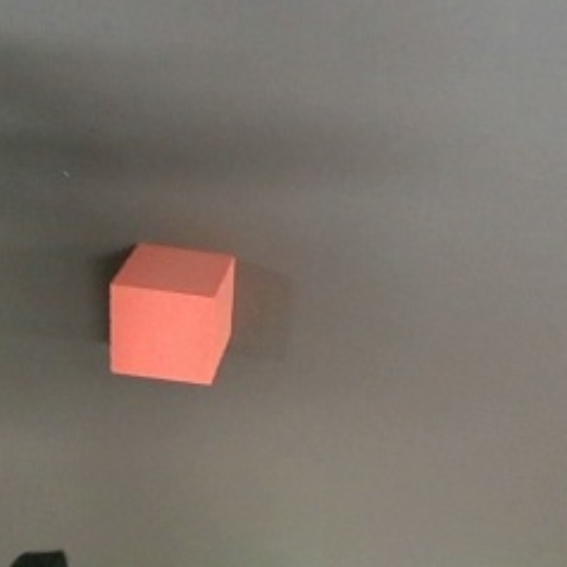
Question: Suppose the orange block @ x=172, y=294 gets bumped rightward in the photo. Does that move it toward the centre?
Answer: Yes

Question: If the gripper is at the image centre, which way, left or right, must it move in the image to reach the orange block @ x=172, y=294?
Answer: Left

